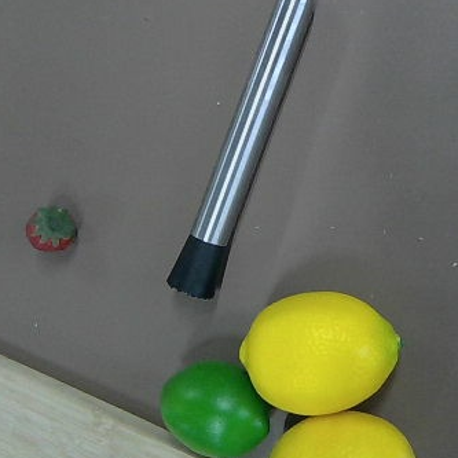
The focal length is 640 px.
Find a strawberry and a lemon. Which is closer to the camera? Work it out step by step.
Strawberry: pixel (51, 231), depth ≈ 43.4 cm
Lemon: pixel (317, 352), depth ≈ 34.0 cm
Compare the depths: 34.0 < 43.4
Closer to the camera: lemon
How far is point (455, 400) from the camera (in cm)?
37.0
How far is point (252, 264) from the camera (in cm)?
41.4
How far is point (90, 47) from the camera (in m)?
0.464
